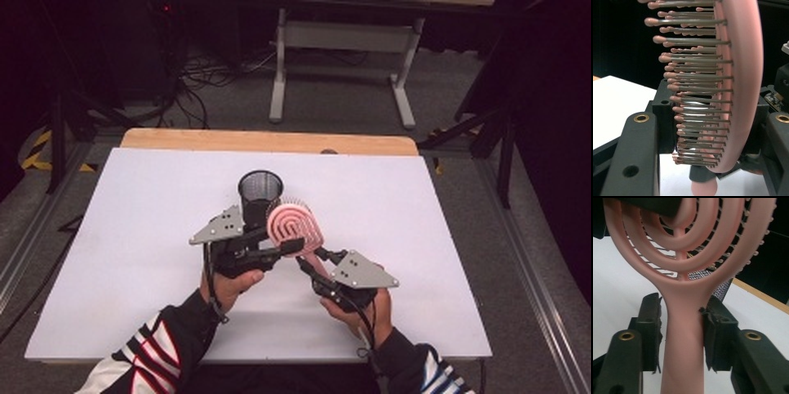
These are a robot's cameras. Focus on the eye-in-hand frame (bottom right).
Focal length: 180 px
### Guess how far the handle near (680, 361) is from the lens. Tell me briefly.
Looking through the camera, the handle near (680, 361) is about 82 mm away.

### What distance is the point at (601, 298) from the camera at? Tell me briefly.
The range from the camera to the point at (601, 298) is 266 mm.

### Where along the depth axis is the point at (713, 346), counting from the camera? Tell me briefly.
The distance from the camera to the point at (713, 346) is 75 mm.

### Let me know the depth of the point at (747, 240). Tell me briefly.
From the lens, the point at (747, 240) is about 71 mm away.

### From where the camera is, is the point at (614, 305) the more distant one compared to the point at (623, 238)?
Yes.

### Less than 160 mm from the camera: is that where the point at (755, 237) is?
Yes.

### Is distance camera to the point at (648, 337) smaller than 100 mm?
Yes.

